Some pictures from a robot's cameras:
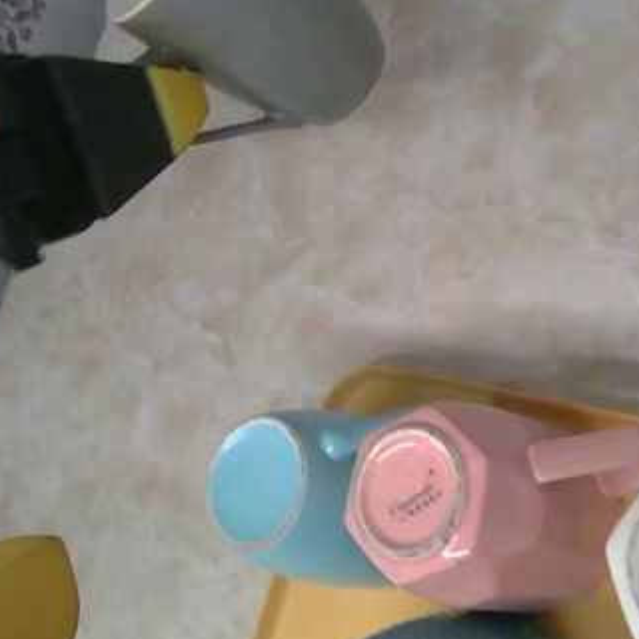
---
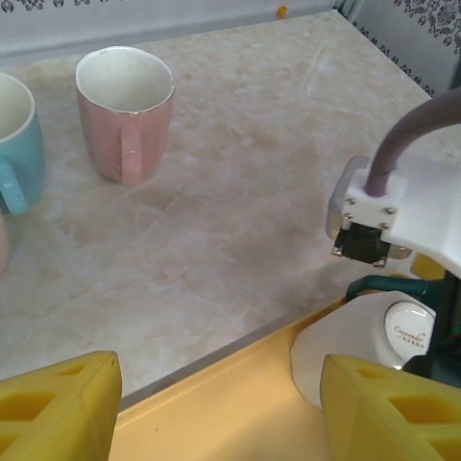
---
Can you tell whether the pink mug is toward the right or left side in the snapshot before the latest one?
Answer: right
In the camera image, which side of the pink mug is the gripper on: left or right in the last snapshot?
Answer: right
